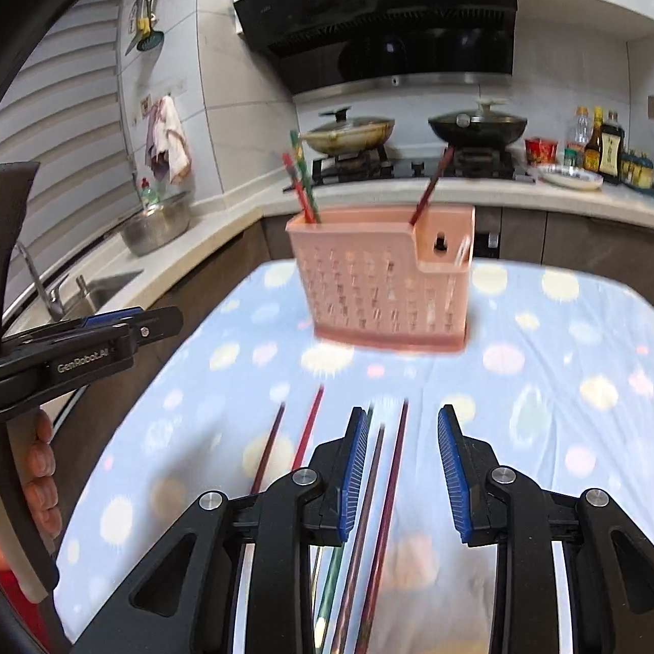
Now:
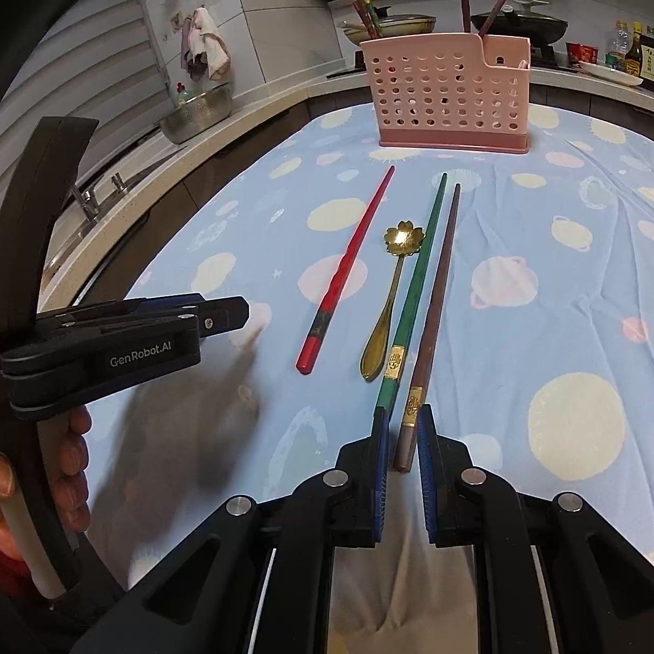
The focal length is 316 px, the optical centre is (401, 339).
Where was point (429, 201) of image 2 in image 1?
hidden
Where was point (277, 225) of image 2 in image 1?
[216, 455]
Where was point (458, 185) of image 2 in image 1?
[382, 427]
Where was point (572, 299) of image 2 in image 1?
[468, 578]
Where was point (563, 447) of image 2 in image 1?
out of view
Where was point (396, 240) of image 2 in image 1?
hidden
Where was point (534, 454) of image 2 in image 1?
out of view
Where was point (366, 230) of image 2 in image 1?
hidden
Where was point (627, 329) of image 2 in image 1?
hidden
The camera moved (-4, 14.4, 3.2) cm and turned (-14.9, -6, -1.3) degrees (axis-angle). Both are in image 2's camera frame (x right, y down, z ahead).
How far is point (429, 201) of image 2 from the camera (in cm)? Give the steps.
Match in image 1: hidden, so can't triangulate
Depth ≈ 24.7 cm
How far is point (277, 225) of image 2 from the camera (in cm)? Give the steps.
Match in image 1: (216, 455)
Lens distortion: too large to triangulate
Depth ≈ 26.2 cm
